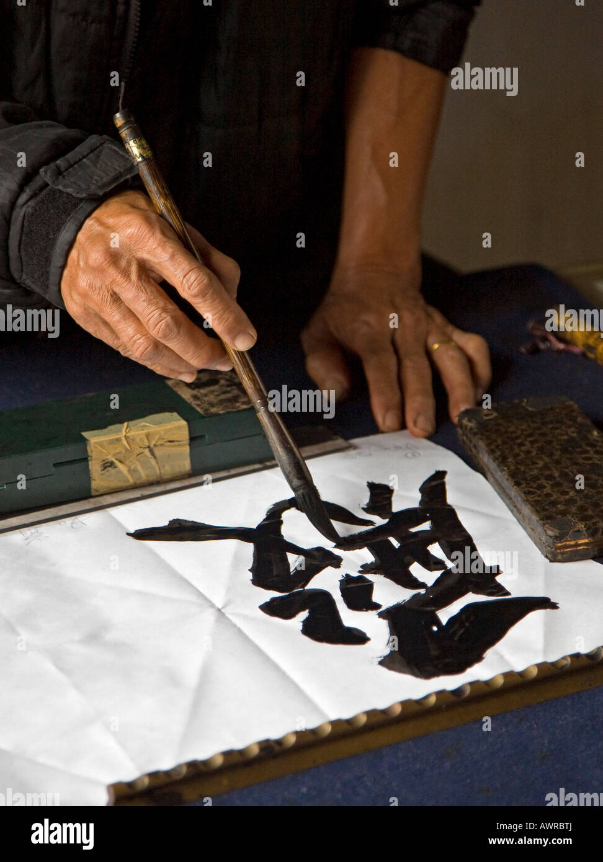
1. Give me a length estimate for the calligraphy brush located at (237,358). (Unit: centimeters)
It measures roughly 30.0cm.
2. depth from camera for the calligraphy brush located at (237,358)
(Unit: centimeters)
Roughly 78.9cm.
